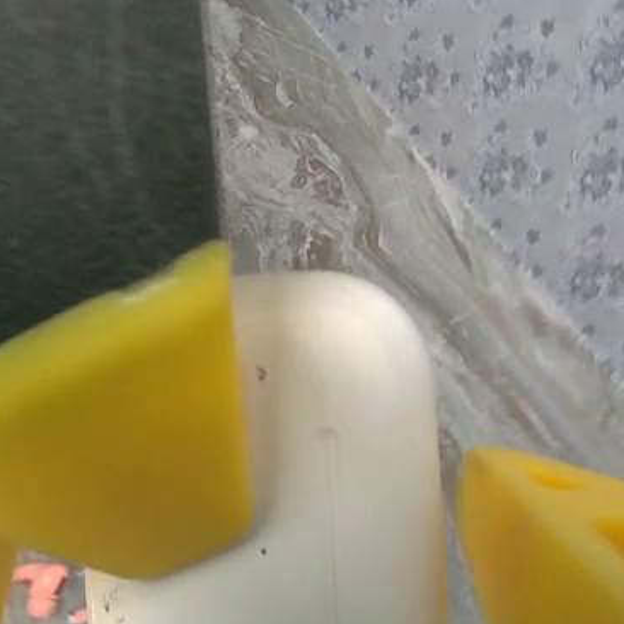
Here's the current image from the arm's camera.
Am I to the right of the white charging case at (x=340, y=563), meaning I should slide left? (yes/no)
No.
